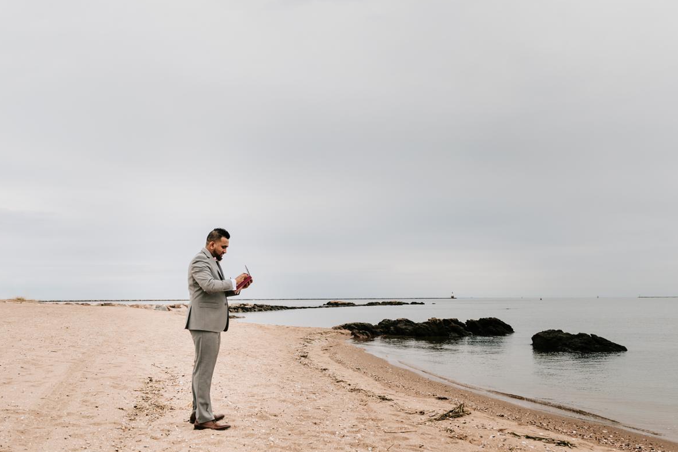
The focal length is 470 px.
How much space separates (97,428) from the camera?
22.1 feet

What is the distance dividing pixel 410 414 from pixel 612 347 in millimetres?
25973

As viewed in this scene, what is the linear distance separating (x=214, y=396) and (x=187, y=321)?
109 inches

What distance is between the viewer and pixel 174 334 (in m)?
20.6

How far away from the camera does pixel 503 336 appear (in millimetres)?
42268

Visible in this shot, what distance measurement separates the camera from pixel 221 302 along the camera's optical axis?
22.5 feet

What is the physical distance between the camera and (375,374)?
53.4 feet

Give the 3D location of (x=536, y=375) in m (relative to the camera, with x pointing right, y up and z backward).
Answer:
(8.07, -6.15, -18.71)

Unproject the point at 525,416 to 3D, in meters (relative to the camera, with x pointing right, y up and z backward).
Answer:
(4.31, -4.41, -10.55)

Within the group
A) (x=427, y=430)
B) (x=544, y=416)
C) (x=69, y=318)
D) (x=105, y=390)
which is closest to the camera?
(x=427, y=430)

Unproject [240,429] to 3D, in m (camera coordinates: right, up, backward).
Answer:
(-1.39, -2.95, -6.92)

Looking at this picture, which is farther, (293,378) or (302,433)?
(293,378)

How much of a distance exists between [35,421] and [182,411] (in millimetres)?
1953

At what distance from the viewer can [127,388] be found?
9.35m

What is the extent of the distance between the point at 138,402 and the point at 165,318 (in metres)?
24.3

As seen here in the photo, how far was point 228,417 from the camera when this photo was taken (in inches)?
298

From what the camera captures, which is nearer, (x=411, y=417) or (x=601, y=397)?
(x=411, y=417)

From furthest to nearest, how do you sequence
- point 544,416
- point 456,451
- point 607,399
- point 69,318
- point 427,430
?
point 69,318
point 607,399
point 544,416
point 427,430
point 456,451

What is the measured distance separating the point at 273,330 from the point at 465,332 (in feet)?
61.3

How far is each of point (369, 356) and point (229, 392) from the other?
14.1 m

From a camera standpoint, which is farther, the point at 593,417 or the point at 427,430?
the point at 593,417

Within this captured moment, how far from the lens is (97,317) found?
86.6 ft

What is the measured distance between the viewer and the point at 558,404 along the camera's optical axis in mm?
12655
